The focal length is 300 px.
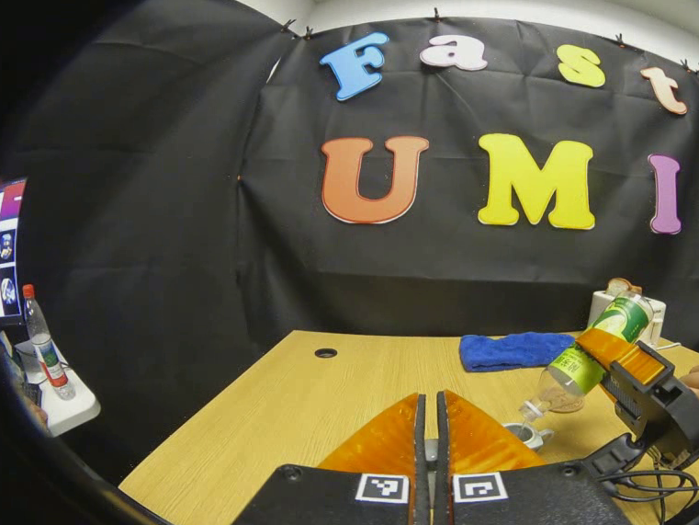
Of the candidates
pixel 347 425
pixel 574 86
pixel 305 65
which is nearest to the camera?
pixel 347 425

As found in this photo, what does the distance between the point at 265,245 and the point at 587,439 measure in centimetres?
91.4

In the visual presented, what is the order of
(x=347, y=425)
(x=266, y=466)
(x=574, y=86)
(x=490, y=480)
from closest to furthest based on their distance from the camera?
(x=490, y=480) → (x=266, y=466) → (x=347, y=425) → (x=574, y=86)

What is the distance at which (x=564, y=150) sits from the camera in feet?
1.985

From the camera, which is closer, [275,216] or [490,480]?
[490,480]

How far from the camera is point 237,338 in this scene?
0.835 meters

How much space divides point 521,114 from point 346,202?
0.591 meters

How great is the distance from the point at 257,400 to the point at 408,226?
22.99 inches

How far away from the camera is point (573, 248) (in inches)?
24.06

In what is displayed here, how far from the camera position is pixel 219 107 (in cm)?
73.4

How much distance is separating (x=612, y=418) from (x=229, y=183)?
1099 millimetres

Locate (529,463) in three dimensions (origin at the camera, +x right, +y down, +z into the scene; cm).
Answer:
(5.3, 7.6, 6.0)

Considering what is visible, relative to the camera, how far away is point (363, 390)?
1.581 feet

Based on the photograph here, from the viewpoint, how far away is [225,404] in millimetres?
418

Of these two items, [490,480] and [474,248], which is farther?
[474,248]

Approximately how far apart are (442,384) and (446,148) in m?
0.682

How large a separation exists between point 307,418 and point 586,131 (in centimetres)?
105.3

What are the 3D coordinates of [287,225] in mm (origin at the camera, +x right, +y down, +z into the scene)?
(-184, -119, 833)

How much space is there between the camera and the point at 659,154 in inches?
18.23

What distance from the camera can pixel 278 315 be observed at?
86.3cm

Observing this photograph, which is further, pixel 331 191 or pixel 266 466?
pixel 331 191

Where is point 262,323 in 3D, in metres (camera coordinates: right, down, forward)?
(-0.279, 0.205, 0.873)

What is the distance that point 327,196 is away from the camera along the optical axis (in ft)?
2.684
